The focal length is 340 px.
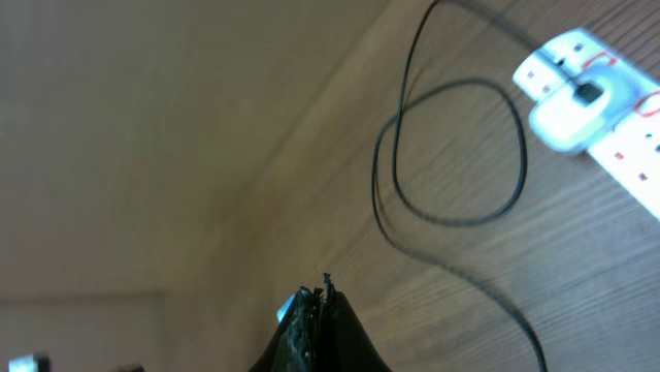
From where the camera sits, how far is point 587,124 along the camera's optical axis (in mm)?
260

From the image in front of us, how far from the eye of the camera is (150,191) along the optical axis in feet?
2.313

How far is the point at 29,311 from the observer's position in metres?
0.919

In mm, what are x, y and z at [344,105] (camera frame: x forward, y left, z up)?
(565, -30, 132)

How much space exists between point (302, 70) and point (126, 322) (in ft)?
3.280

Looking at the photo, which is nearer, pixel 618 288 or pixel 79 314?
pixel 618 288

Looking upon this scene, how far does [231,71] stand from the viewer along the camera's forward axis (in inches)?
21.04

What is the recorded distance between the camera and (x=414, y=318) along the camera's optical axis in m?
0.418

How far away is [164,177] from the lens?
68.3 centimetres

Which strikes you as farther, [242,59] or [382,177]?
[242,59]

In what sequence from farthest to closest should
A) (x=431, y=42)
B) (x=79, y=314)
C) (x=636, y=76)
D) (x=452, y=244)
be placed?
(x=79, y=314)
(x=431, y=42)
(x=452, y=244)
(x=636, y=76)

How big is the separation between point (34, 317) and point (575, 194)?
4.138 feet

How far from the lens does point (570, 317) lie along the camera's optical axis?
0.299 meters

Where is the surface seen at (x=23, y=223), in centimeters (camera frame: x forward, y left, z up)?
(67.2, 61.6, -7.9)

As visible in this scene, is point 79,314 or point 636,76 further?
point 79,314

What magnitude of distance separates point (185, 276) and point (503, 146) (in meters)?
0.969

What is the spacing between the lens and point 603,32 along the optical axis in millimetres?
306

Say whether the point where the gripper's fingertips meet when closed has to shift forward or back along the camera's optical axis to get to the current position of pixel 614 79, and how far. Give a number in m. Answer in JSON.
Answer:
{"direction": "forward", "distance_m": 0.156}

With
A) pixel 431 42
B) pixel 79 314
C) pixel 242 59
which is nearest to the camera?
pixel 431 42

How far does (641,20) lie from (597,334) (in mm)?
273

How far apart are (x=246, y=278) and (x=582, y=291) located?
60.7cm

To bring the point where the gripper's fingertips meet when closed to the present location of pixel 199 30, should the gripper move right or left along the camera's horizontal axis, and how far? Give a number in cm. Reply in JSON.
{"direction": "left", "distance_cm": 17.9}

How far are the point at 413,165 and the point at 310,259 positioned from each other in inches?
9.83

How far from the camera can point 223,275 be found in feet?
2.705

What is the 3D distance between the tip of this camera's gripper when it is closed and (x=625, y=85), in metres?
0.292

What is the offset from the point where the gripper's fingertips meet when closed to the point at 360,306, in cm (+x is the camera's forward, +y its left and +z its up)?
(39.1, -4.9, -14.2)

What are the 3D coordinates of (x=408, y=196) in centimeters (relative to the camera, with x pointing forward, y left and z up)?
(44.5, -10.9, -1.6)
